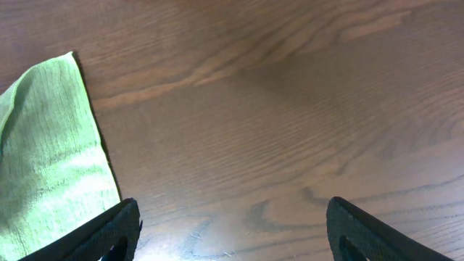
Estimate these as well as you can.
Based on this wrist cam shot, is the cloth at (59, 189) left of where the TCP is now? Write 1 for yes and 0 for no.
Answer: 1
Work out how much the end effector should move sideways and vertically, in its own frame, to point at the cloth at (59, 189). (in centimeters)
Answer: Left by 23.1 cm, down by 13.3 cm
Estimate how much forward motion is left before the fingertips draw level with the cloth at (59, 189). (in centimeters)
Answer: Approximately 17.8 cm
